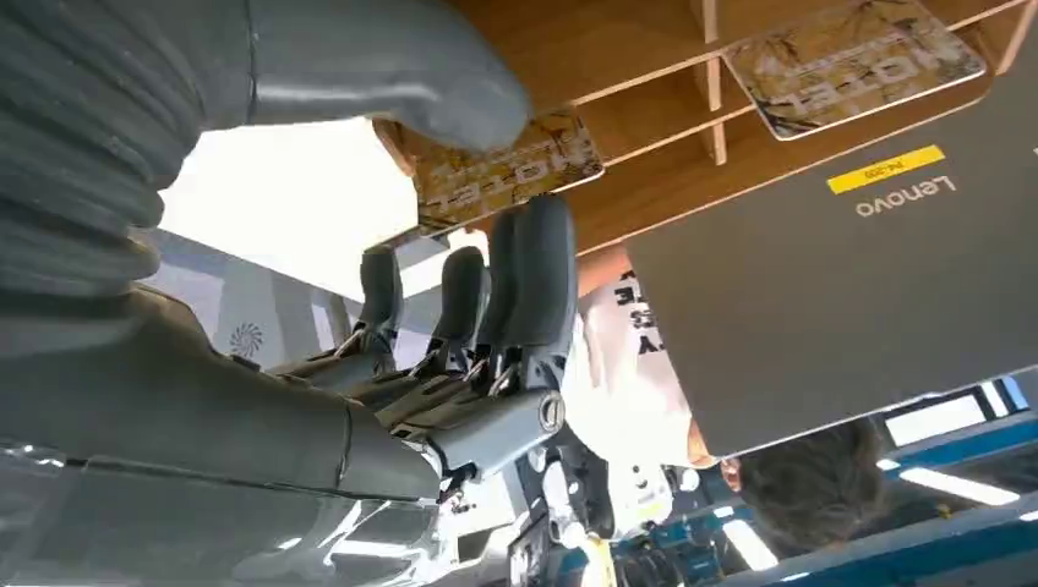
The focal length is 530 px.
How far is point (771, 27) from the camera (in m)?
0.160
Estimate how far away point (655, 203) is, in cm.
21.1
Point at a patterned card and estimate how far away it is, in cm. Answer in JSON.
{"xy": [863, 58], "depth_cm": 15.0}
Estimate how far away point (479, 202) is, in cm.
15.2
